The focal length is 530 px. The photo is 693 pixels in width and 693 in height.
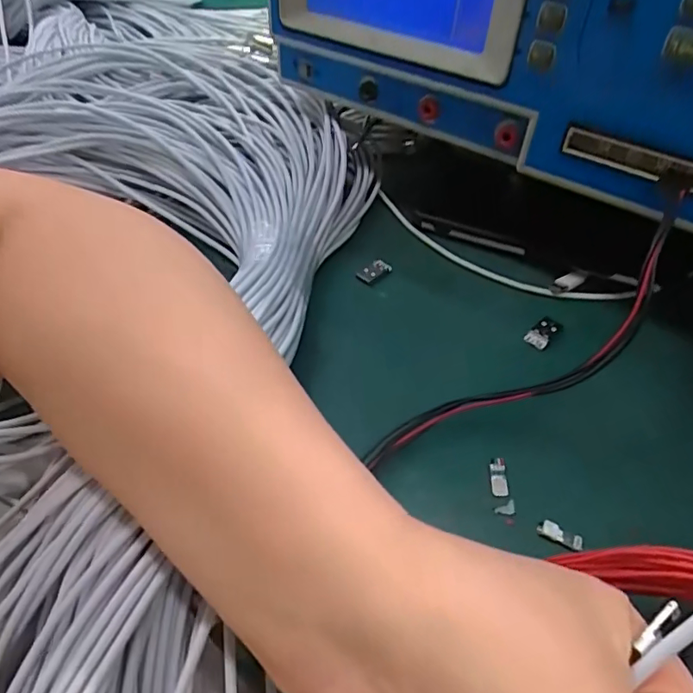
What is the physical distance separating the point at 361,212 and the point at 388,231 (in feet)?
0.076

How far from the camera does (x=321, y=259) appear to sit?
32.7cm

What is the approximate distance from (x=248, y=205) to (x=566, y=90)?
0.180 meters

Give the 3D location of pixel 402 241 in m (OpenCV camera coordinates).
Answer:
(0.037, -0.068, 0.347)

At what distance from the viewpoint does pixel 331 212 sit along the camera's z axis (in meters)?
0.336

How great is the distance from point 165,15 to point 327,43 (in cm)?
36.5

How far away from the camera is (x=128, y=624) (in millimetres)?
178

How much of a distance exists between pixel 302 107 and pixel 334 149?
0.074 meters

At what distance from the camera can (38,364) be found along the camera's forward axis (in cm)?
17.1

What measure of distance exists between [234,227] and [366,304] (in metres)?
0.091

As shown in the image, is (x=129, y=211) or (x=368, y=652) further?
(x=129, y=211)

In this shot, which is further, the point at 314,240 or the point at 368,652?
the point at 314,240

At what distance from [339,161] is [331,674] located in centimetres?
30.1

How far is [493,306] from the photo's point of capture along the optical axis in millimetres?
304

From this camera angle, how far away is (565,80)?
9.63 inches

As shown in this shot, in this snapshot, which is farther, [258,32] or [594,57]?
[258,32]

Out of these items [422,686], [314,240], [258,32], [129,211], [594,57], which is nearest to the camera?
[422,686]

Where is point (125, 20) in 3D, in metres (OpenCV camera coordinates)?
(-0.247, -0.364, 0.594)

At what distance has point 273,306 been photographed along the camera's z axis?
10.40 inches

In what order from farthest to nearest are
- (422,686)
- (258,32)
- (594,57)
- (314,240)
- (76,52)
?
(258,32) → (76,52) → (314,240) → (594,57) → (422,686)

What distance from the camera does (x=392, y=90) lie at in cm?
30.7

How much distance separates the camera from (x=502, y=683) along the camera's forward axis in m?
0.104

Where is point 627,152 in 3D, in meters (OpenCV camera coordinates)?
(0.129, -0.089, 0.245)
